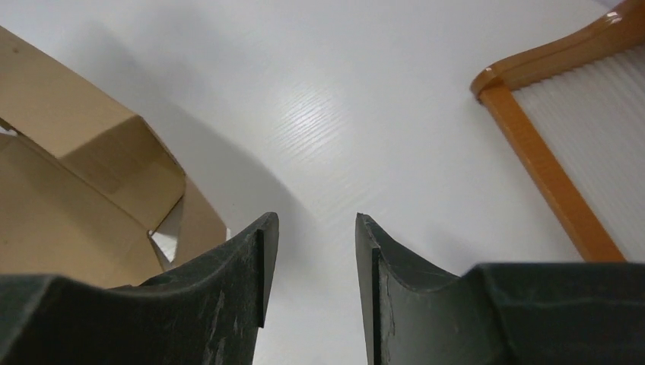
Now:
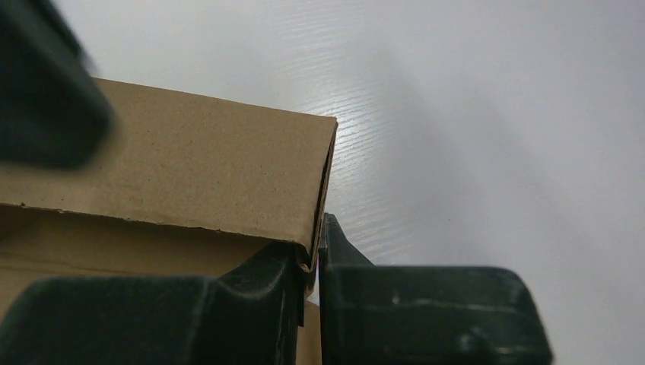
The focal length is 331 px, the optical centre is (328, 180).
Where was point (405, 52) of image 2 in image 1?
[191, 84]
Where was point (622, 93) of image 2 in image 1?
[380, 48]
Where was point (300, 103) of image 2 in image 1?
hidden
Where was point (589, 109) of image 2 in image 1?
[351, 72]
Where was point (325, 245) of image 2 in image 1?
on the gripper
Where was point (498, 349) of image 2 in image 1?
on the gripper
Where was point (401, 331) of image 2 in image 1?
on the gripper
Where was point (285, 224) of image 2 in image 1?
moved
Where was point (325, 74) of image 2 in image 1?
hidden
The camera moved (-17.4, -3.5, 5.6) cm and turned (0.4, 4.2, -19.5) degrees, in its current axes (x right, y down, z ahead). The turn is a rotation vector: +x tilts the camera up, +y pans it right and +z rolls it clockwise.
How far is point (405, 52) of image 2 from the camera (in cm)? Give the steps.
In image 1: (191, 84)
Lens distortion: small
With the camera's turn undone = (191, 84) rotated by (-0.4, -4.2, 19.5) degrees = (204, 38)
Parallax in x = 204 - 405 = -201 px
Pixels from centre = 204 - 328 = -124 px
Depth = (focal length * move right - pixels from centre * move ahead) / parallax = (331 * (-17.4) - (-124) * 5.6) / (-201) = (-5759.4 - (-694.4)) / (-201) = -5065 / (-201) = 25.2 cm
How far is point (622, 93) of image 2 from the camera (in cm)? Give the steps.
In image 1: (380, 48)
Lens distortion: small
With the camera's turn undone = (380, 48) rotated by (-0.4, -4.2, 19.5) degrees = (396, 73)
Parallax in x = 396 - 622 = -226 px
Pixels from centre = 396 - 328 = 68 px
Depth = (focal length * move right - pixels from centre * move ahead) / parallax = (331 * (-17.4) - 68 * 5.6) / (-226) = (-5759.4 - 380.8) / (-226) = -6140.2 / (-226) = 27.2 cm
